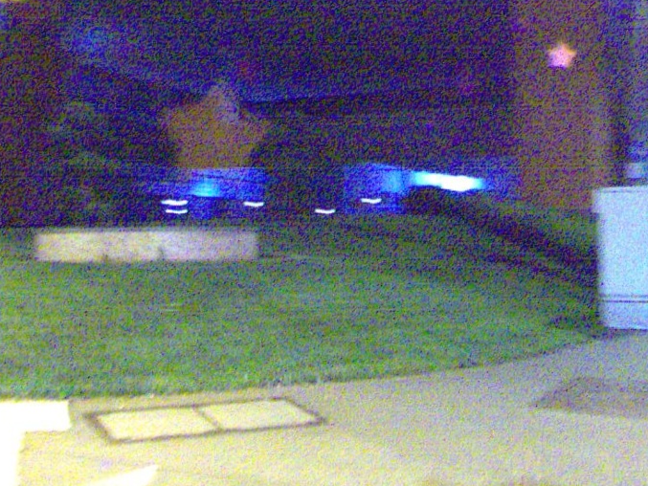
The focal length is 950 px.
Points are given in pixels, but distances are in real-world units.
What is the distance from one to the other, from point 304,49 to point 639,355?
45176mm

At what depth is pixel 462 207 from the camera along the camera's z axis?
25774 mm

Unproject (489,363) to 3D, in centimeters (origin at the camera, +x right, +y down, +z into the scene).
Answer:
(159, 111, 914)

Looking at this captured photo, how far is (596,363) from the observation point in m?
9.24

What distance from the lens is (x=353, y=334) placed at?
9.50 metres

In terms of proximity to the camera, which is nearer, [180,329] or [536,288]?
[180,329]

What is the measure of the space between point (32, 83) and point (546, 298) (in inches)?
1576

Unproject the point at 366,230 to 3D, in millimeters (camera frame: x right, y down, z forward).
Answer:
(922, -279, 20480)

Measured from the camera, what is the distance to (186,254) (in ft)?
39.8

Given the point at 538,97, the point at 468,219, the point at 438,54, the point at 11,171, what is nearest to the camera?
the point at 468,219

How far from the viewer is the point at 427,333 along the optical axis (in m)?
9.94

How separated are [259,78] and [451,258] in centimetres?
4613

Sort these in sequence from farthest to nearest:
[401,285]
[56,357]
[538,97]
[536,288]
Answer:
[538,97], [536,288], [401,285], [56,357]

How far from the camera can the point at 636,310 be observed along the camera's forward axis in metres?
12.8

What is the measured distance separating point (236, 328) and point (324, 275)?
2789 millimetres

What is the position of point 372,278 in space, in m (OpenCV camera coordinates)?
(0.65, 0.45, 12.44)

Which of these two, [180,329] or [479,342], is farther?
[479,342]

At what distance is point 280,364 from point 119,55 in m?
48.6

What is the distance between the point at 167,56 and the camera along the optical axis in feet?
181

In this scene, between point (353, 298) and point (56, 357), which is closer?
point (56, 357)

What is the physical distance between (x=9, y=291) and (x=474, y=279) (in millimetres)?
8162

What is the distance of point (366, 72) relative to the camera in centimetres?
6050

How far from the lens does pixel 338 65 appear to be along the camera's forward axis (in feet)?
191
